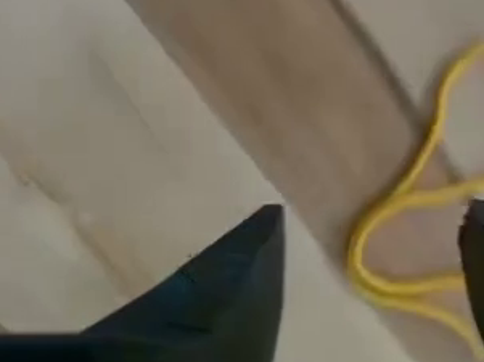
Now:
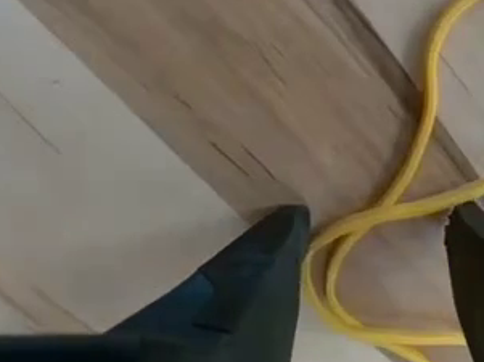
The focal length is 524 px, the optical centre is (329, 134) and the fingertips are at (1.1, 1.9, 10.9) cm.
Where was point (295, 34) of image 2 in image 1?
[340, 73]
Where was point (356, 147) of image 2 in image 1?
[377, 154]
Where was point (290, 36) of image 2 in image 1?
[337, 74]
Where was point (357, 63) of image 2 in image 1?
[381, 95]
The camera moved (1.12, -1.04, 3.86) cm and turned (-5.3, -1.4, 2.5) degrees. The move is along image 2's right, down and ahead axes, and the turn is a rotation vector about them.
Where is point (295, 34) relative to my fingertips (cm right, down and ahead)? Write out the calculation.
Same point in image 1: (340, 73)
Lens distortion: small
Corrected for the turn = (340, 73) rotated by (5.3, 1.4, -2.5) degrees = (349, 22)
Shift in x = 349 - 295 = 54 px
Pixels from centre = 349 - 329 = 20 px
Depth = (focal length × move right - pixels from centre × move ahead) / shift = (524 × 1.12 - 20 × 3.86) / 54 = (586.88 - 77.2) / 54 = 509.68 / 54 = 9.4 cm
Right of the camera = (x - centre x) × depth / focal length = (295 - 329) × 9.4 / 524 = -0.6 cm
Down from the camera = (y - centre y) × depth / focal length = (34 - 134) × 9.4 / 524 = -1.8 cm
From the fingertips = (right, down, depth) - fingertips = (-0.6, -1.8, 9.4) - (1.1, 1.9, 10.9) = (-1.7, -3.7, -1.5) cm
If I closed now, would that point be between the fingertips? no
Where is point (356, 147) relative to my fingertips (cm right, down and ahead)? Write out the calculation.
Same point in image 1: (377, 154)
Lens distortion: small
Corrected for the turn = (377, 154) rotated by (5.3, 1.4, -2.5) degrees = (390, 103)
Shift in y = 103 - 147 = -44 px
Pixels from centre = 103 - 134 = -31 px
Depth = (focal length × move down - pixels from centre × move ahead) / shift = (524 × (-1.04) - (-31) × 3.86) / (-44) = (-544.96 - (-119.66)) / (-44) = -425.3 / (-44) = 9.7 cm
Right of the camera = (x - centre x) × depth / focal length = (356 - 329) × 9.7 / 524 = 0.5 cm
Down from the camera = (y - centre y) × depth / focal length = (147 - 134) × 9.7 / 524 = 0.2 cm
From the fingertips = (right, down, depth) - fingertips = (0.5, 0.2, 9.7) - (1.1, 1.9, 10.9) = (-0.6, -1.7, -1.2) cm
If I closed now, would that point be between the fingertips? no
